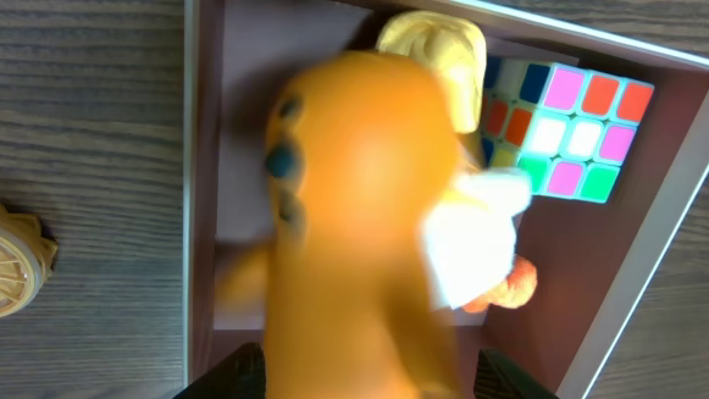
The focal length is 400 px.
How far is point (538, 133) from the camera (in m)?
0.169
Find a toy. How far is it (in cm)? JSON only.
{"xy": [564, 110], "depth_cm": 16.6}
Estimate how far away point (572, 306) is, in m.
0.213
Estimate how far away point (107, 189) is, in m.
0.192
